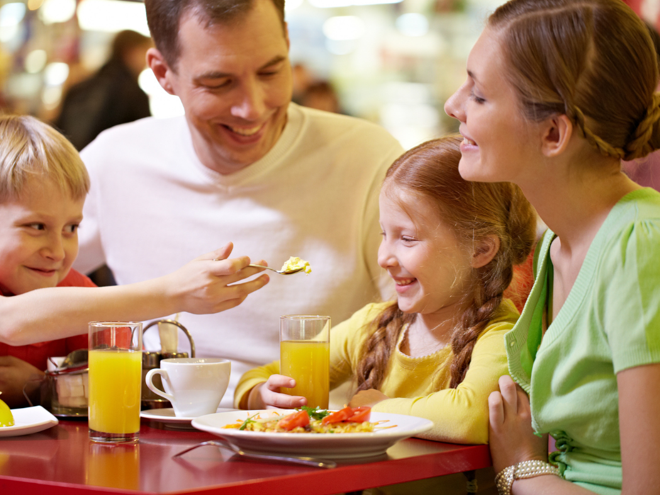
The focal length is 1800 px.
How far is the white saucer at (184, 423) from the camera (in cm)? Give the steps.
Opposite edges: (140, 411), (233, 411)
Actual size: about 11.6 cm
Size in the image = 233 - 140 = 93 px
Distance from the camera = focal length * actual size / size in the image = 1800 * 11.6 / 93 = 224.5 cm
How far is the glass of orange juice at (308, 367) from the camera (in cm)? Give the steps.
Opposite edges: (309, 315), (307, 406)
Actual size: about 11.7 cm
Size in the image = sqrt((309 - 307)^2 + (406 - 315)^2) = 91 px
Distance from the camera = focal length * actual size / size in the image = 1800 * 11.7 / 91 = 231.4 cm
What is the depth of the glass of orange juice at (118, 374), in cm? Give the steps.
Opposite edges: (114, 321), (114, 442)
Actual size: about 14.4 cm
Size in the image = 442 - 321 = 121 px
Distance from the camera = focal length * actual size / size in the image = 1800 * 14.4 / 121 = 214.2 cm
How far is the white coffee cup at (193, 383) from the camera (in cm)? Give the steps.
Opposite edges: (145, 381), (229, 381)
Actual size: about 10.4 cm
Size in the image = 229 - 145 = 84 px
Distance from the camera = focal length * actual size / size in the image = 1800 * 10.4 / 84 = 222.9 cm
